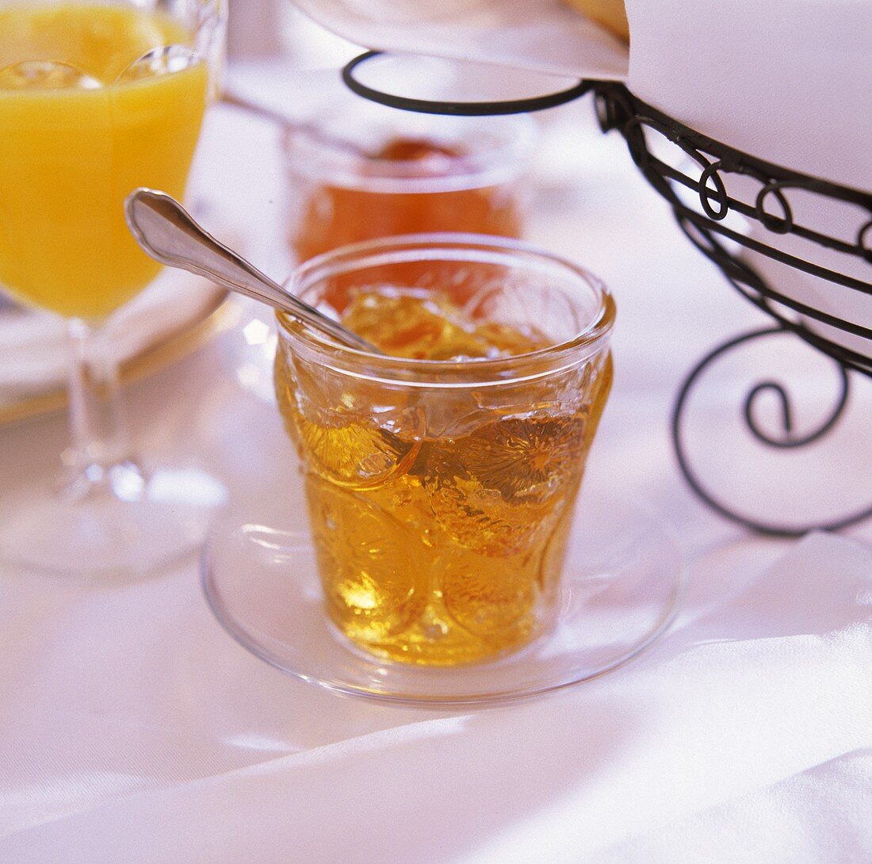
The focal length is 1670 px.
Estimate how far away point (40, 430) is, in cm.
49.8
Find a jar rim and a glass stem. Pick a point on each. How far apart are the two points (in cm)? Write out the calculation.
Jar rim: at (462, 366), depth ≈ 35.9 cm
Glass stem: at (95, 406), depth ≈ 47.4 cm
Offset across the image ≈ 10.3 cm
Depth offset = 47.4 − 35.9 = 11.5 cm
Total distance = √(offset across the image² + depth offset²) = √(10.3² + 11.5²) = 15.4 cm
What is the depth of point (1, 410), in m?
0.46
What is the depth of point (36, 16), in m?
0.42
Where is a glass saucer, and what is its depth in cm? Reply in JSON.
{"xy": [570, 654], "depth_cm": 39.4}
